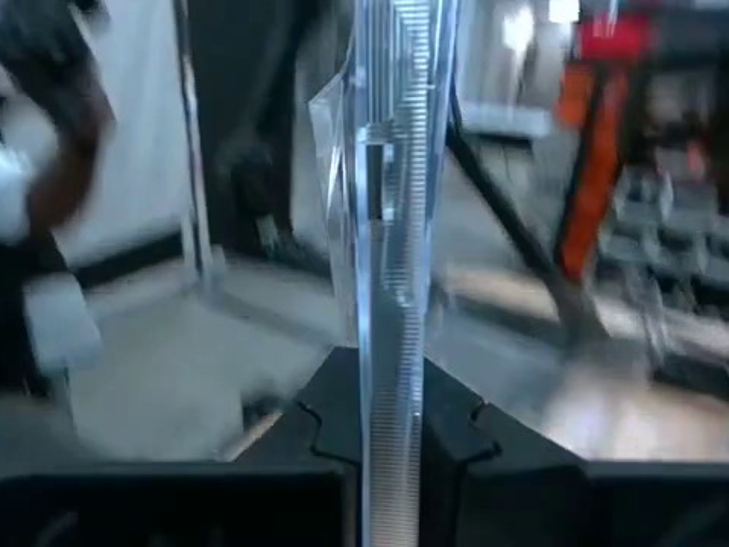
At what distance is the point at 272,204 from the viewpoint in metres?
0.67

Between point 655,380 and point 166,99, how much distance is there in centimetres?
240.9

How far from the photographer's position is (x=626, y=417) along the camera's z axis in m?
0.45

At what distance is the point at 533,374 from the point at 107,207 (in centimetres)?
221.7

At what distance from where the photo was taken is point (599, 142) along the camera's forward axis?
2146 mm

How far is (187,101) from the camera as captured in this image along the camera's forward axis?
243.6 cm

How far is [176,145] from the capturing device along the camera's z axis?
95.87 inches

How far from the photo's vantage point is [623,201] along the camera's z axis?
6.389 ft

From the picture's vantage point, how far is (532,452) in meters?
0.06

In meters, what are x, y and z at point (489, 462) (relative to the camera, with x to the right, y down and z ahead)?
(0.014, 0.022, 0.059)

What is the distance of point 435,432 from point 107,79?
7.902 feet

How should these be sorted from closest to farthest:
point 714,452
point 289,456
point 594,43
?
point 289,456 < point 714,452 < point 594,43

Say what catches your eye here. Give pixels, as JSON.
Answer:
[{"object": "jewel case", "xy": [391, 181]}]

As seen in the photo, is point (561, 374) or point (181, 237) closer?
point (561, 374)

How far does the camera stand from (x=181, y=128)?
244.4cm

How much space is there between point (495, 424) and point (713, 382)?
523mm

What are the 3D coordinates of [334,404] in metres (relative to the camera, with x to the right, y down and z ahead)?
(-0.005, 0.020, 0.073)

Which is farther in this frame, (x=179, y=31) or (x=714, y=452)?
(x=179, y=31)
